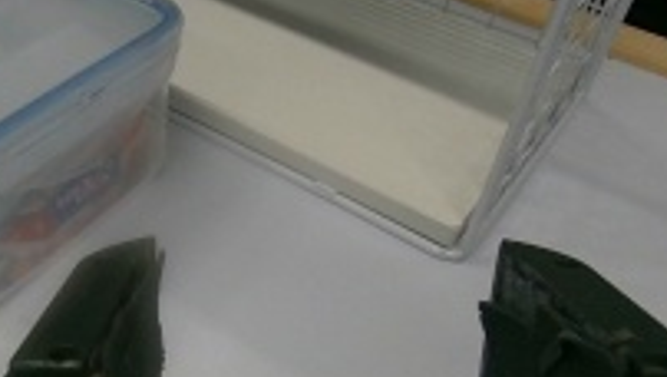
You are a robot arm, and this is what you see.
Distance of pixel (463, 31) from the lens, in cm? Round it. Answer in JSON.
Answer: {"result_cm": 38}
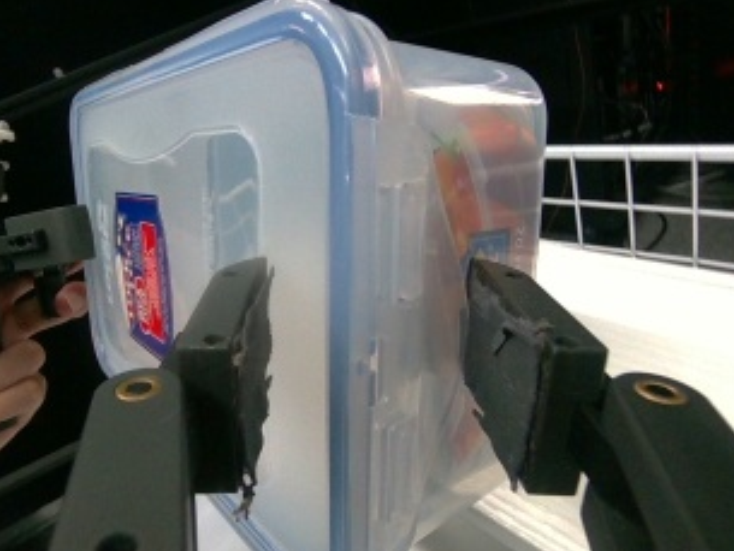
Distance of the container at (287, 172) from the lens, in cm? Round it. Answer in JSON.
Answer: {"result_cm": 10}
